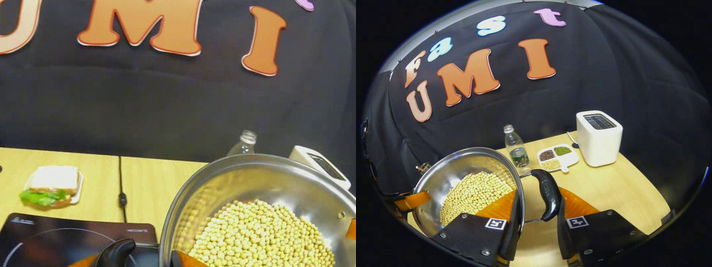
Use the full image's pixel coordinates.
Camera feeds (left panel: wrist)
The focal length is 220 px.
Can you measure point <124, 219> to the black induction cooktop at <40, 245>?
20 cm
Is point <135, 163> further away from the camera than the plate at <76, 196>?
yep
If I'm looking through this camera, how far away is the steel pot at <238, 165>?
23 cm
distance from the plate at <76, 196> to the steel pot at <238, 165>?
38 cm
